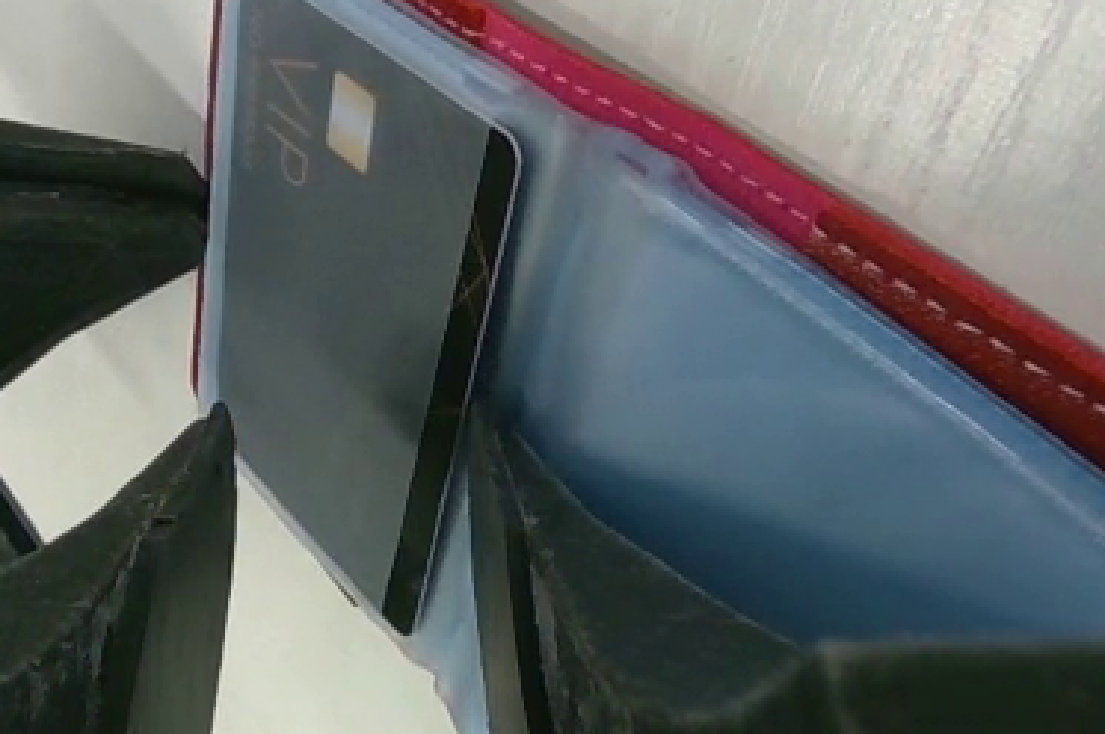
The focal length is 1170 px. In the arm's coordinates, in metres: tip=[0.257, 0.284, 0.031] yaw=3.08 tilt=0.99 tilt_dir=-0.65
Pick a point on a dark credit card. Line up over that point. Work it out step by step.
Dark credit card: pixel (374, 190)
Spot straight below the gripper: (408, 424)
Gap right in the picture ≈ -0.005 m
Gap up in the picture ≈ 0.032 m
Picture right, in the arm's axes = (cos(yaw), sin(yaw)) = (cos(3.08), sin(3.08)) = (-0.998, 0.062)
Picture up, in the arm's axes = (-sin(yaw), cos(yaw)) = (-0.062, -0.998)
Move = gap right × picture right + gap up × picture up = -0.005 × (-0.998, 0.062) + 0.032 × (-0.062, -0.998) = (0.003, -0.032) m
Goal = tip + move = (0.257, 0.284) + (0.003, -0.032) = (0.260, 0.252) m
Distance to move = √(0.003² + (-0.032)²) = 0.032 m
Lined up to begin with (within 0.02 m)? 0.032 ≥ 0.02, so no
